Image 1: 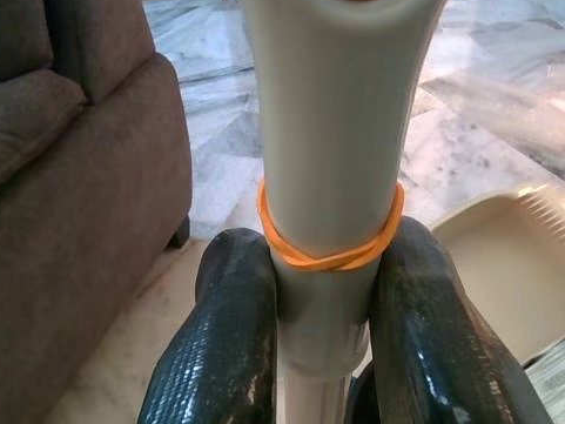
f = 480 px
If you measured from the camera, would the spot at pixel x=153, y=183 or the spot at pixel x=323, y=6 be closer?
The spot at pixel x=323, y=6.

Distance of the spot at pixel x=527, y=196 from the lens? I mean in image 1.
43.4 cm.

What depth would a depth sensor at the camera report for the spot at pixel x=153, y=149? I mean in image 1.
87.8 cm.

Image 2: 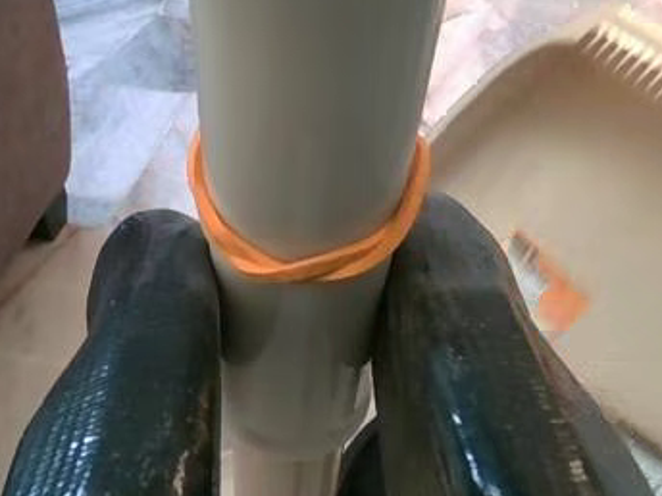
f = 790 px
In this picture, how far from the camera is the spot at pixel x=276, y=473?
11.9 cm.

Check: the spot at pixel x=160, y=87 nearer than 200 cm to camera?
Yes.

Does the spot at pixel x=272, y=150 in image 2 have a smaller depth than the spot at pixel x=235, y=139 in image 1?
Yes.

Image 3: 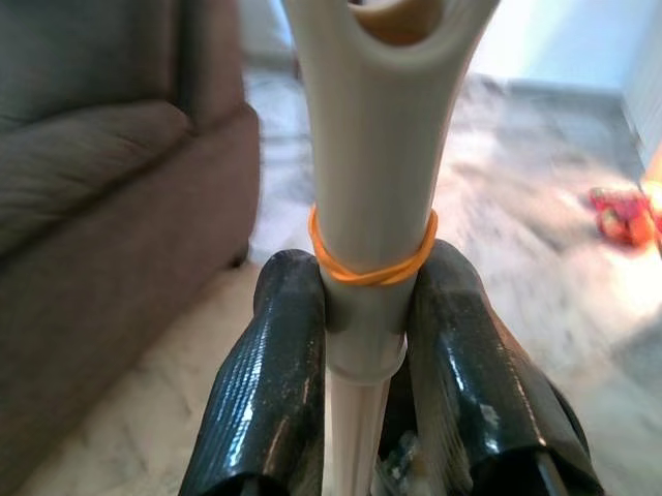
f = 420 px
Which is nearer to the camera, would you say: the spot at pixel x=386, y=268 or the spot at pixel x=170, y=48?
The spot at pixel x=386, y=268.

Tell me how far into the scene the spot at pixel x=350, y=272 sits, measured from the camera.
7.8 cm.

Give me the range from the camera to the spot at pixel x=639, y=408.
86.8 cm.

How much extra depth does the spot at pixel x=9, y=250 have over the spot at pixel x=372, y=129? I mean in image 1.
54.4 cm.

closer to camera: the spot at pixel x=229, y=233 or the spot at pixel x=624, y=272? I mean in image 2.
The spot at pixel x=229, y=233.

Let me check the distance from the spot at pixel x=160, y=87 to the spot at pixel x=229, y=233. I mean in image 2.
135.3 cm.

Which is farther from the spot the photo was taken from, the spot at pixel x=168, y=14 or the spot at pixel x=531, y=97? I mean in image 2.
The spot at pixel x=168, y=14.

